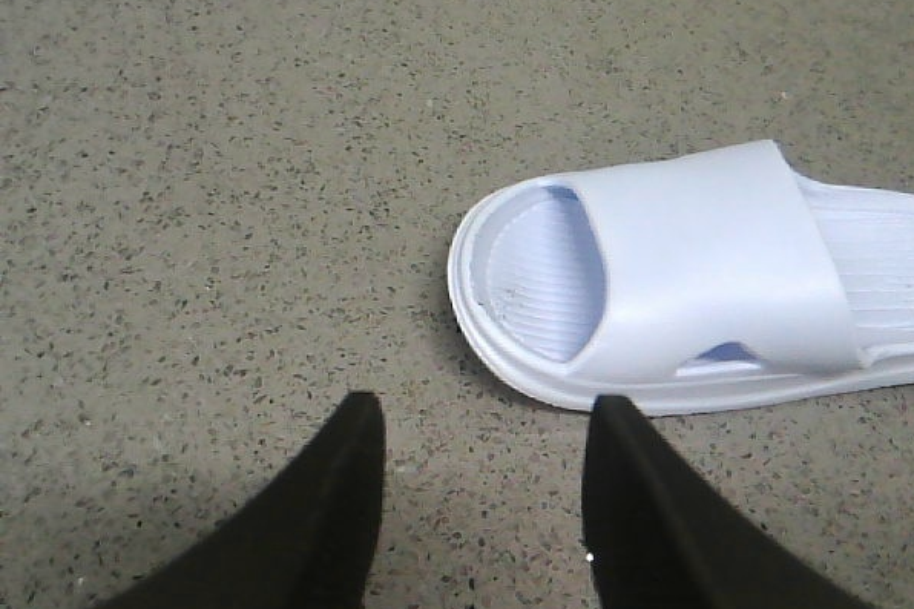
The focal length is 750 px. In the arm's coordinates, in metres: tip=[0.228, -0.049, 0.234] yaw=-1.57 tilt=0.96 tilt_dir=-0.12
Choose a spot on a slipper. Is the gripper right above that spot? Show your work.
Slipper: at (707, 281)
Spot straight below the gripper: (401, 588)
Gap right in the picture ≈ 0.088 m
Gap up in the picture ≈ 0.088 m
Picture right, in the arm's axes = (cos(yaw), sin(yaw)) = (cos(-1.57), sin(-1.57)) = (0.001, -1.000)
Picture up, in the arm's axes = (-sin(yaw), cos(yaw)) = (1.000, 0.001)
Move = gap right × picture right + gap up × picture up = 0.088 × (0.001, -1.000) + 0.088 × (1.000, 0.001) = (0.088, -0.088) m
New position = tip + move = (0.228, -0.049) + (0.088, -0.088) = (0.316, -0.137) m
Length of the move = √(0.088² + (-0.088)²) = 0.124 m
Lined up (within 0.02 m)? 0.124 ≥ 0.02, so no
